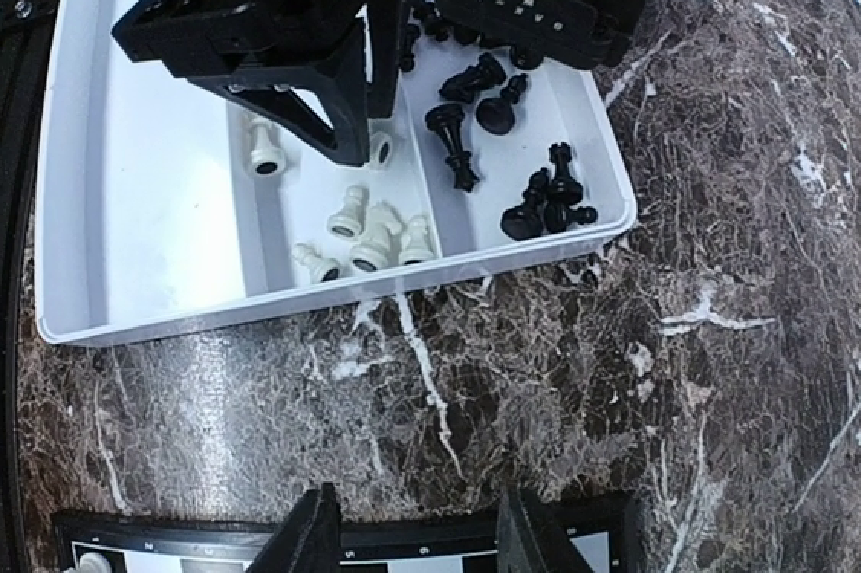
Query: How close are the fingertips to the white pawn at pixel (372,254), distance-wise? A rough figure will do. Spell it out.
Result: fourteen centimetres
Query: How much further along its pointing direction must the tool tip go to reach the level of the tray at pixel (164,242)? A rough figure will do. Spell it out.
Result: sixteen centimetres
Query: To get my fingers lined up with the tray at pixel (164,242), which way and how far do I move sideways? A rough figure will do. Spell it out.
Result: left thirteen centimetres
